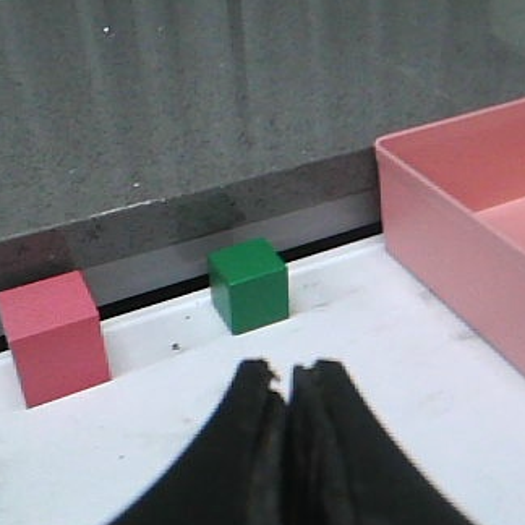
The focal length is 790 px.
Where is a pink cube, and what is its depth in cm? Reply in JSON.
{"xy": [51, 321], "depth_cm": 53.3}
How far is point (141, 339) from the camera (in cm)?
61.0
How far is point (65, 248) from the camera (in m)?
0.58
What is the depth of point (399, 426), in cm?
52.1
